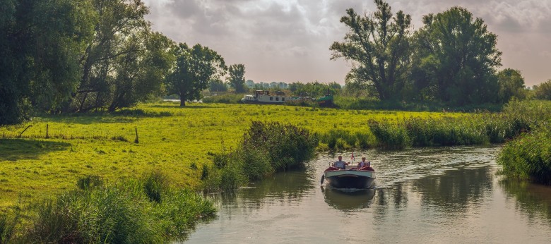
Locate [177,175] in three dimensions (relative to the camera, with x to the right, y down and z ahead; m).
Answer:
(-5.43, 3.00, 32.31)

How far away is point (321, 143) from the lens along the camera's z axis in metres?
53.5

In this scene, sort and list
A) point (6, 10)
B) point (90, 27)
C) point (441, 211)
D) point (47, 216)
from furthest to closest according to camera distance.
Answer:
point (90, 27) > point (6, 10) > point (441, 211) > point (47, 216)

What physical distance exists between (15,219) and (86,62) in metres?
62.3

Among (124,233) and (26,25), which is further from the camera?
(26,25)

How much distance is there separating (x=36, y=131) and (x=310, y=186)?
26.4m

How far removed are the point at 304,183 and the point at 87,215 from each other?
63.2ft

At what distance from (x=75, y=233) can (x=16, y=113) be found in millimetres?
26386

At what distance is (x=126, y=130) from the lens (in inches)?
2181

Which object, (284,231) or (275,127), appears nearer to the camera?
(284,231)

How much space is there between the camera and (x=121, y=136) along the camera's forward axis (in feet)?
154

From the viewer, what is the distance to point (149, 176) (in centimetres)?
2717

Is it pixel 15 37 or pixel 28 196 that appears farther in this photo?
pixel 15 37

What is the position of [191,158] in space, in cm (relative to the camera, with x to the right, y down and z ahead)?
(-549, 237, 3788)

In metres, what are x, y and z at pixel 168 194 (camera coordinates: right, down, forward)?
(-4.77, 3.26, 25.95)

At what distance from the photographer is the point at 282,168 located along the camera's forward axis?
134 feet

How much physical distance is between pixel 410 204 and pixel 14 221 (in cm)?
1867

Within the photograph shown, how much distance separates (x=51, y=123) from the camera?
59281mm

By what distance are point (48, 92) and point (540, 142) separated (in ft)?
108

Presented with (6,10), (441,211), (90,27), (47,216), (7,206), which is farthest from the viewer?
(90,27)

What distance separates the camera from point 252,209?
91.4 ft

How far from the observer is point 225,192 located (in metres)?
32.3

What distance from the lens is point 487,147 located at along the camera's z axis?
56250 millimetres
